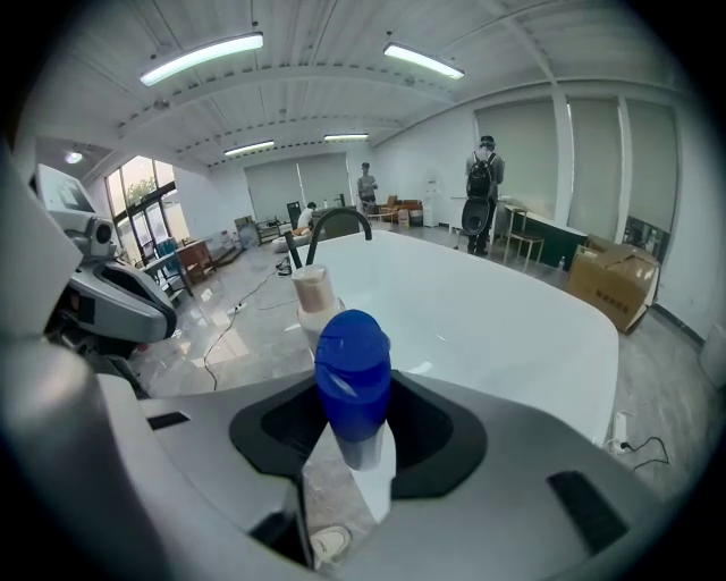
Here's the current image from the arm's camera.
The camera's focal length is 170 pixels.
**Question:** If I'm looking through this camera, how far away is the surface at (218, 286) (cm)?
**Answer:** 237 centimeters.

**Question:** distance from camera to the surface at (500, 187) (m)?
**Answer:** 2.44 meters.

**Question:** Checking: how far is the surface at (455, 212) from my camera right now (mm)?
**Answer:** 3005 millimeters.

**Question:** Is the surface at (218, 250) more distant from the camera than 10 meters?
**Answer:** No.

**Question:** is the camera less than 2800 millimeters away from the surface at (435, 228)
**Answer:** No.

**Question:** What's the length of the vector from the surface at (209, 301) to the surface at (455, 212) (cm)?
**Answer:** 445 centimeters.

